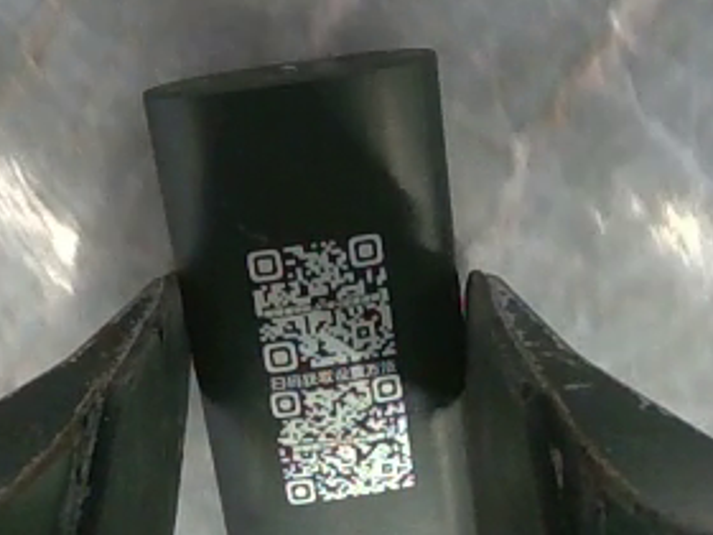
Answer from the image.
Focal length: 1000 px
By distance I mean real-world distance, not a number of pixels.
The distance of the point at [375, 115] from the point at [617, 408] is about 2 in.
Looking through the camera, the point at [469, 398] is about 6 in away.
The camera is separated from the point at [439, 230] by 5 in.
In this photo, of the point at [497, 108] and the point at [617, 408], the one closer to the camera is the point at [617, 408].
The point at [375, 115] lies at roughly 5 in from the camera.
